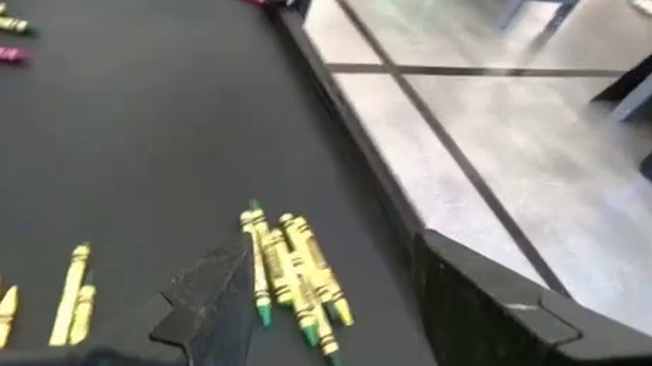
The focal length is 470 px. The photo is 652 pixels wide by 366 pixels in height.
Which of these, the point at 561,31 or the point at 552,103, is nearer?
the point at 552,103

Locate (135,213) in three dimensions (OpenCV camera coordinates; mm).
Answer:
(-140, 22, 333)

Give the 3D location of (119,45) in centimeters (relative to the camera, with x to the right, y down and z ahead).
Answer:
(-20.6, -13.7, 44.9)

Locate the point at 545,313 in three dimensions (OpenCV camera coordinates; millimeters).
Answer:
(31, 18, 69)

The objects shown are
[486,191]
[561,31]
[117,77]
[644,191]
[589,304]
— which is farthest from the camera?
[561,31]

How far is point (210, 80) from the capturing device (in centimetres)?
46.2

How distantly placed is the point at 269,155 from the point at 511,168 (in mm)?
1871

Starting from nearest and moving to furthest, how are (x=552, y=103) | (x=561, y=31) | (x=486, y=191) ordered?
(x=486, y=191), (x=552, y=103), (x=561, y=31)

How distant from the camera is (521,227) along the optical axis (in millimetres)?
1851

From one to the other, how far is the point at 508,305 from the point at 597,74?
3.56 metres

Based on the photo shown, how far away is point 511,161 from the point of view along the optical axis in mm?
2135

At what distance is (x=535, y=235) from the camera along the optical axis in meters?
1.85

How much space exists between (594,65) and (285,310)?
3.48 m

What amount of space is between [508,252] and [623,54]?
256.6cm

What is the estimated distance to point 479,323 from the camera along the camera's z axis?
0.08 meters

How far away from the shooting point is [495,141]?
220.2 cm

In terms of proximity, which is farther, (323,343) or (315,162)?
(315,162)

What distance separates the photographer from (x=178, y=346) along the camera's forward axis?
60 millimetres

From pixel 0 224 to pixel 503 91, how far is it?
8.444 ft

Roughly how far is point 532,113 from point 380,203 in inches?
91.76

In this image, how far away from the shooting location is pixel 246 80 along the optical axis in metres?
0.48

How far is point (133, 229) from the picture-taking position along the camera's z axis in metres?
0.33

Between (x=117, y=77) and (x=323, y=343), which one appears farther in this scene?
(x=117, y=77)
